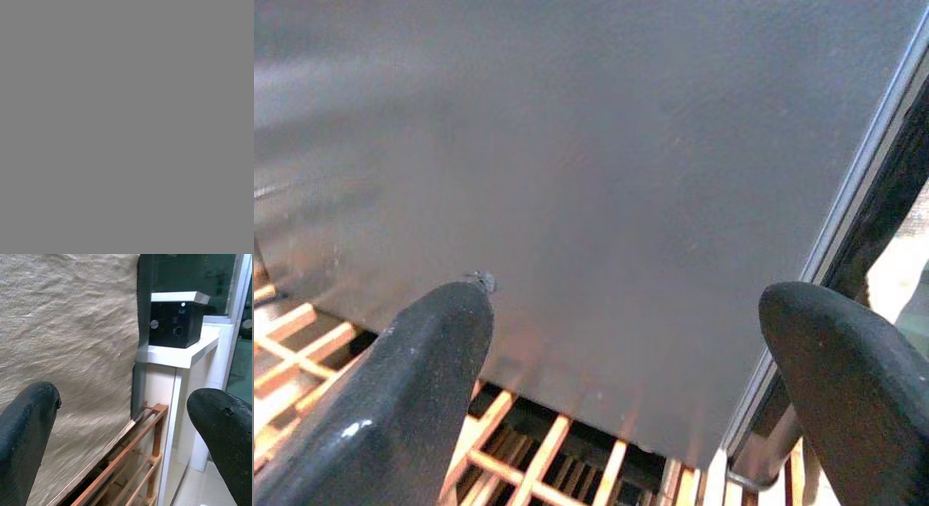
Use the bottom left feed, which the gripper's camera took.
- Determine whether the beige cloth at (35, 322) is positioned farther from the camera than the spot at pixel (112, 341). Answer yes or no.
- No.
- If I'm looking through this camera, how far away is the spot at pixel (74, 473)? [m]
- 0.301 m.
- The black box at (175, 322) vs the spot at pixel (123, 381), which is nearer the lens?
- The spot at pixel (123, 381).
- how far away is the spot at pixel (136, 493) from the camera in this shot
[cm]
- 55.5 cm.
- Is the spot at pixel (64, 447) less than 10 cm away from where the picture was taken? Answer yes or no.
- No.
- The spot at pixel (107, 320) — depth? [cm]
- 30.4 cm.
